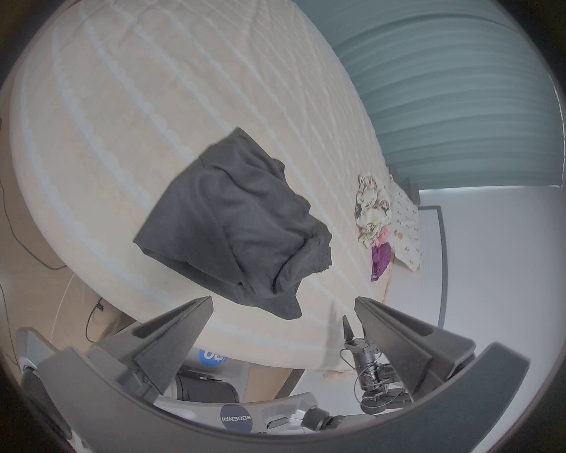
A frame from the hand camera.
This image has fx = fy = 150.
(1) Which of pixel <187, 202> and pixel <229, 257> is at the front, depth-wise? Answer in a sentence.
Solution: Of pixel <187, 202> and pixel <229, 257>, the lower depth value goes to pixel <187, 202>.
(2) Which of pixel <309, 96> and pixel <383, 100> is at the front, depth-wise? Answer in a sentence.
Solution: Of pixel <309, 96> and pixel <383, 100>, the lower depth value goes to pixel <309, 96>.
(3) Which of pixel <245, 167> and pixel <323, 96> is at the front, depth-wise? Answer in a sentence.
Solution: Of pixel <245, 167> and pixel <323, 96>, the lower depth value goes to pixel <245, 167>.
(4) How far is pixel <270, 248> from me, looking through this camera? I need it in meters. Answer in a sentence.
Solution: The camera's distance to pixel <270, 248> comes out to 0.227 meters.
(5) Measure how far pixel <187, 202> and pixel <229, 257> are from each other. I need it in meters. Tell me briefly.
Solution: Straight-line distance, pixel <187, 202> to pixel <229, 257>: 0.083 meters.
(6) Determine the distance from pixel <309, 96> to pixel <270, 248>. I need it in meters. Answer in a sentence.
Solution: The Euclidean distance from pixel <309, 96> to pixel <270, 248> measures 0.433 meters.
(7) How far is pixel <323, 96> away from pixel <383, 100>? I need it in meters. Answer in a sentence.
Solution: The Euclidean distance from pixel <323, 96> to pixel <383, 100> measures 1.113 meters.
